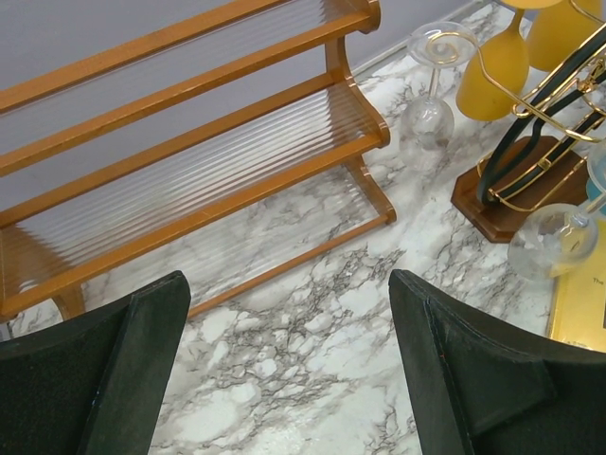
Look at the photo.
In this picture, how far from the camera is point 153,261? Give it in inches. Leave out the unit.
23
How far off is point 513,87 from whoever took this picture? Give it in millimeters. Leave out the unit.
459
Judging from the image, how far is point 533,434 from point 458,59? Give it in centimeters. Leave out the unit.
39
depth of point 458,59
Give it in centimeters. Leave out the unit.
37
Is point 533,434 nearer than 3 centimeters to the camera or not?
no
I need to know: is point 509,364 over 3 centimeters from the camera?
yes
